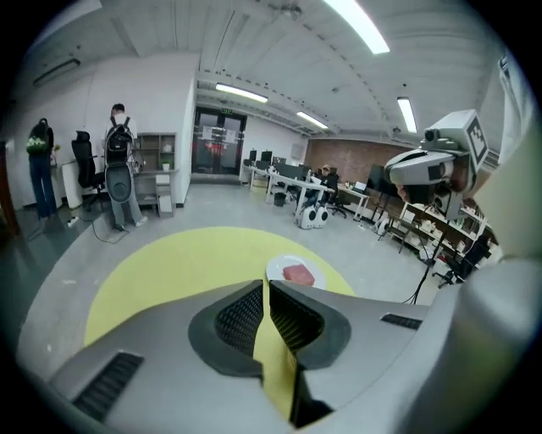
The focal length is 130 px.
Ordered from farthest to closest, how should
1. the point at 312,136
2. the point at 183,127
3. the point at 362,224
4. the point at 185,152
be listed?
the point at 312,136, the point at 362,224, the point at 185,152, the point at 183,127

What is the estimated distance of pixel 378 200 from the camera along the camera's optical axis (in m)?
3.308

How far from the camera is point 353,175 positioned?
13.244ft

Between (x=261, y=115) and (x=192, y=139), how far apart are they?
2424mm

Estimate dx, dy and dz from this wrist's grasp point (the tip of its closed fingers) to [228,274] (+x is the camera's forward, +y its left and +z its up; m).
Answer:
(0.175, 0.102, -0.079)

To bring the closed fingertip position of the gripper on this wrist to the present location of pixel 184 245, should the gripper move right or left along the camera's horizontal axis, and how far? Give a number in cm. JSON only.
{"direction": "left", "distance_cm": 25.6}

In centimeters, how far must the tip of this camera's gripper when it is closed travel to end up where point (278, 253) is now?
29.0

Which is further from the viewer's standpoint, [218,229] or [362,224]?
[362,224]

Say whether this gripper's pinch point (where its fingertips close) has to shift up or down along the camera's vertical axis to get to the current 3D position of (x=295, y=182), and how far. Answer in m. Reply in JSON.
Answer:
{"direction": "up", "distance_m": 0.708}

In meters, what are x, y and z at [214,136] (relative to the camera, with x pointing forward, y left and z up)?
(3.782, 1.820, 2.840)

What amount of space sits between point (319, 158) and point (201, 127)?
15.653ft

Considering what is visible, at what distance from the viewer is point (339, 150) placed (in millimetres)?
4323

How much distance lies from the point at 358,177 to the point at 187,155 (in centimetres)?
526.7

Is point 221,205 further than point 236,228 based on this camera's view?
Yes

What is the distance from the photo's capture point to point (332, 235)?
224.8 cm

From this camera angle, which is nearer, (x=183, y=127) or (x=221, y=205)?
(x=183, y=127)

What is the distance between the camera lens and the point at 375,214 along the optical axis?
339.0 centimetres

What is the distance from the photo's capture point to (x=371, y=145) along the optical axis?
333.0 cm

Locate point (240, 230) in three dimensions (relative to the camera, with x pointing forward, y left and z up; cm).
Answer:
(47.3, 10.4, -4.7)

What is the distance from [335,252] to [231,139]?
15.376 ft

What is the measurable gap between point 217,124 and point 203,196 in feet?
9.182

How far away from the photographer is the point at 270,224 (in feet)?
7.214

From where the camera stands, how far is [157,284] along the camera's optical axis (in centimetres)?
20.6

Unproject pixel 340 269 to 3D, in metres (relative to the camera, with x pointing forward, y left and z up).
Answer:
(1.432, -0.910, -0.638)

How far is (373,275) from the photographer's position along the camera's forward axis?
1362mm

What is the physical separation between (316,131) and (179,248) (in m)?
6.107

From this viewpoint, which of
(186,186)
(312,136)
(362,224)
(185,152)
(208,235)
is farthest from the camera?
(312,136)
